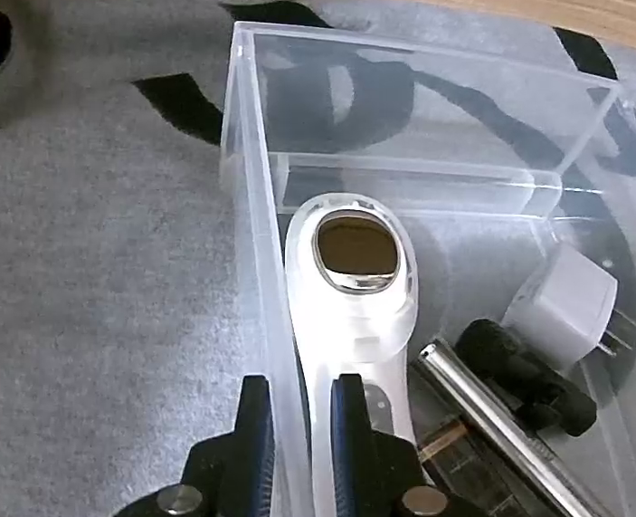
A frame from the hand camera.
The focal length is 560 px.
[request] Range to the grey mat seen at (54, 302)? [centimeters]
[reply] roughly 18.2 cm
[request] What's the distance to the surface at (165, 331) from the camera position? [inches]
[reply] roughly 7.3 in
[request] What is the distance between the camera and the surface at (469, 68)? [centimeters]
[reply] roughly 18.9 cm
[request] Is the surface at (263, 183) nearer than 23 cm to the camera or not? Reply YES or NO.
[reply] YES
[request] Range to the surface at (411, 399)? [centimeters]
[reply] roughly 18.5 cm
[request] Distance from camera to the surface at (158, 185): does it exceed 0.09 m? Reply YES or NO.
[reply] YES
